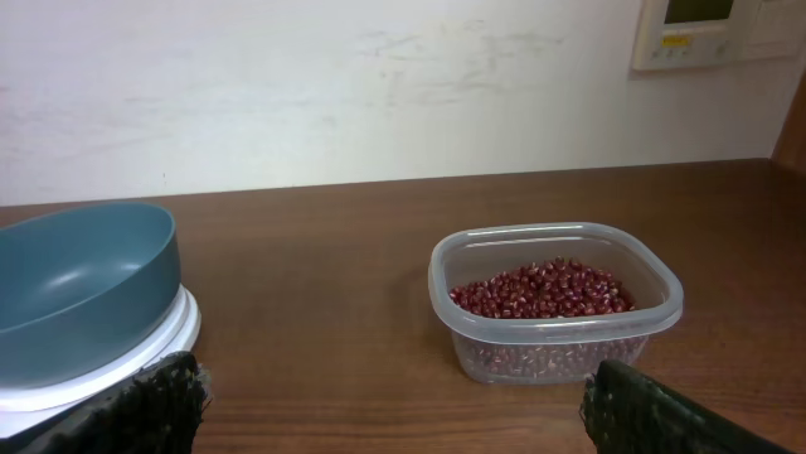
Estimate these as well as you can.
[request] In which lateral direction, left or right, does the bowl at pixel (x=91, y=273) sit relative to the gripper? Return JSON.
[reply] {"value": "left"}
